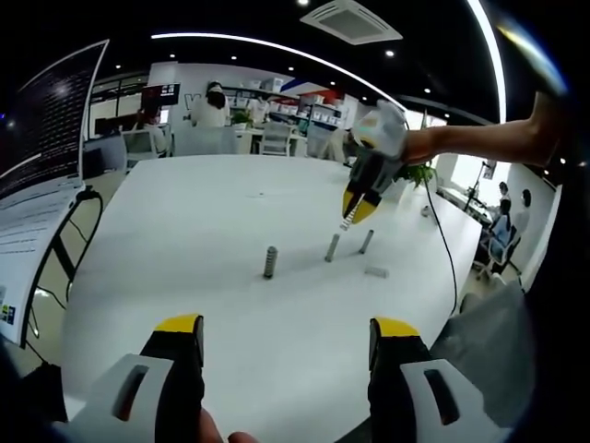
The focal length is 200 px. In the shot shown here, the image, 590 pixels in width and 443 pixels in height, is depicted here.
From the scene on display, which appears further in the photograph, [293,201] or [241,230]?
[293,201]

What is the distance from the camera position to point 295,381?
0.173m

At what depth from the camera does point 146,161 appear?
2.596ft

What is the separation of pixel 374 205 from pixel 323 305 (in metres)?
0.177

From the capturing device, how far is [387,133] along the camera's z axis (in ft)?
0.721

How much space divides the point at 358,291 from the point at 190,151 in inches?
46.58

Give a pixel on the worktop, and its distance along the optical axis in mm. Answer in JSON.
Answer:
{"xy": [185, 240], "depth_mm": 346}

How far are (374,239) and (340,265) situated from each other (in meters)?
0.179

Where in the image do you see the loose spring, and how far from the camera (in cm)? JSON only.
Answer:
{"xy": [377, 271], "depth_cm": 37.2}

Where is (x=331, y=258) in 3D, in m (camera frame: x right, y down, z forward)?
(0.082, 0.056, 0.375)

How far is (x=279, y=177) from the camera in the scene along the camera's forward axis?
795 millimetres

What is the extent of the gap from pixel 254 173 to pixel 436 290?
771mm

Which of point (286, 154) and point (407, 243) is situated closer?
point (407, 243)

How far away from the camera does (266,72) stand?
14.552 feet

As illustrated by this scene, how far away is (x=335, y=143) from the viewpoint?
164.2cm

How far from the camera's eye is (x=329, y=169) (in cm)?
115.1

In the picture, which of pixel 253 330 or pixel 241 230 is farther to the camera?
pixel 241 230

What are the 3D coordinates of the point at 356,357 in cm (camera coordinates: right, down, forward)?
(8.8, 16.8, 20.8)

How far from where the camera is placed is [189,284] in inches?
10.32
